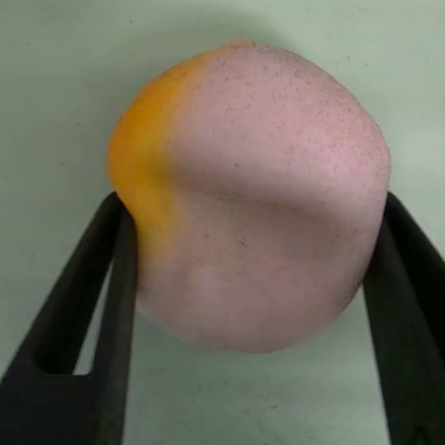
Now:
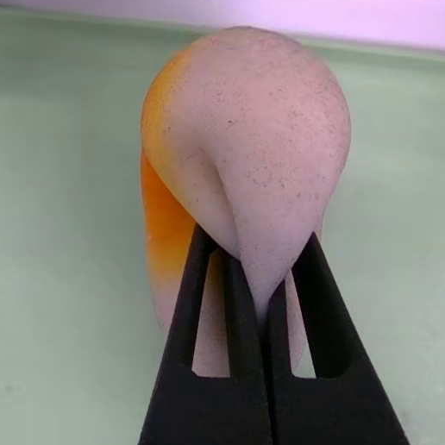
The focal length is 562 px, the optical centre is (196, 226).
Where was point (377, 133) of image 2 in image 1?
[423, 87]
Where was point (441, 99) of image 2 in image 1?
out of view
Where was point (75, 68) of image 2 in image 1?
out of view
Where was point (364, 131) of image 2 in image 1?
[399, 86]
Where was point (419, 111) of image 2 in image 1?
out of view
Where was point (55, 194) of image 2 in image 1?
out of view
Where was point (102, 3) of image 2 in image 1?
out of view
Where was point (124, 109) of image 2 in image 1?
out of view
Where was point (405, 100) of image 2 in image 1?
out of view
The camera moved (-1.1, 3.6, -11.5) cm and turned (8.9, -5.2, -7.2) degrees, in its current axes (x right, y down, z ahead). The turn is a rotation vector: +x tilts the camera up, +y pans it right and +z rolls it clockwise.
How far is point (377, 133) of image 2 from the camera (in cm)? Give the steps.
In image 1: (423, 87)
Lens distortion: small
With the camera's turn undone = (423, 87) rotated by (-8.9, 5.2, 7.2) degrees = (490, 206)
Parallax in x = 490 - 377 = 113 px
Pixels from centre = 490 - 196 = 294 px
Depth = (focal length * move right - pixels from centre * move ahead) / parallax = (562 * (-1.1) - 294 * (-11.5)) / 113 = (-618.2 - (-3381)) / 113 = 2762.8 / 113 = 24.4 cm
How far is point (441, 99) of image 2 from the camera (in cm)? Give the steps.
In image 1: out of view, so can't triangulate
Depth ~ 23.9 cm
